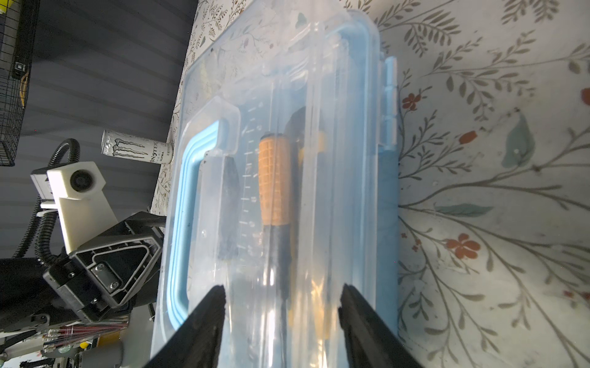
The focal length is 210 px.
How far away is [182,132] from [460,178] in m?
0.205

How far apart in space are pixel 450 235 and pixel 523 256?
0.033 m

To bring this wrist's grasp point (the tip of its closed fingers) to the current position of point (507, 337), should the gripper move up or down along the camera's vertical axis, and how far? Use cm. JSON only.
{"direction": "down", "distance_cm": 3.3}

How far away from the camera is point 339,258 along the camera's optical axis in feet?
0.304

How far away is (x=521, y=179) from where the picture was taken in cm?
12.0

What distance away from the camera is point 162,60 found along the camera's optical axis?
0.598m

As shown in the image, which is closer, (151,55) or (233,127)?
(233,127)

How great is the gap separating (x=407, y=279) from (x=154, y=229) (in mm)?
241

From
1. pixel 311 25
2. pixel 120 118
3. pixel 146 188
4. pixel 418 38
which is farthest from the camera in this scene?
pixel 146 188

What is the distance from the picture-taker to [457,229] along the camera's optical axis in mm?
137

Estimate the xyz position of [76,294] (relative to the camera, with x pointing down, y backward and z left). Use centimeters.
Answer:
(10.0, -19.1, 19.2)

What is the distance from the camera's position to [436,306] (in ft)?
0.460

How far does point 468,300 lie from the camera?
13.0cm

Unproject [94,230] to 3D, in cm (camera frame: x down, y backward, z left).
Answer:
(5.0, -21.4, 19.8)

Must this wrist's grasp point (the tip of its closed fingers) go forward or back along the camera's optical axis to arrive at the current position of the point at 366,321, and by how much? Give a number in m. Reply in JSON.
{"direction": "back", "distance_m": 0.022}

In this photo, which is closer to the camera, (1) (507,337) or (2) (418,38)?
(1) (507,337)

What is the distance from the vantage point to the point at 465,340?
0.422ft

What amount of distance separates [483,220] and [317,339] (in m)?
0.125

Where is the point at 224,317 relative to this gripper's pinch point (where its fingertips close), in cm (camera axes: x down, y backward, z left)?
(0.9, -0.1, 2.6)

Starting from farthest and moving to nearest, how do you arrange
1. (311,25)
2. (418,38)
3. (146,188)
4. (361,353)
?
1. (146,188)
2. (418,38)
3. (311,25)
4. (361,353)

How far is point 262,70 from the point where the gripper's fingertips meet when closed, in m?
0.106

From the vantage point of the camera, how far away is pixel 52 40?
45.9 cm

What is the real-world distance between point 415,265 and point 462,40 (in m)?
0.156

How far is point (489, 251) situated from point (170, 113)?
0.754 metres

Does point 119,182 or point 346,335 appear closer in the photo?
point 346,335

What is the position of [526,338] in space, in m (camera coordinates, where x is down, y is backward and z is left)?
(0.081, -0.113, -0.132)

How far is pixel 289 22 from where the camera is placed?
0.104 meters
